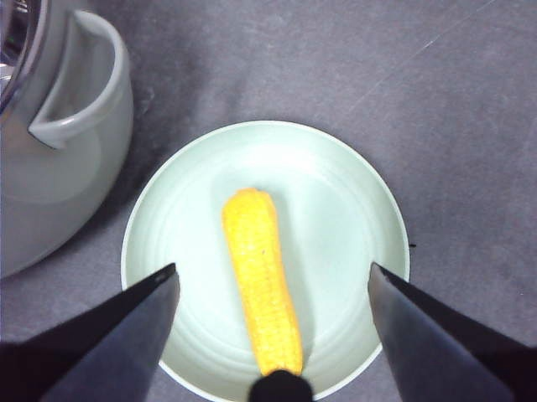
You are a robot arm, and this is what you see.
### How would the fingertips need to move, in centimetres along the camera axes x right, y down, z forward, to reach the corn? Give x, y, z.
(-1.8, -1.6, 12.3)

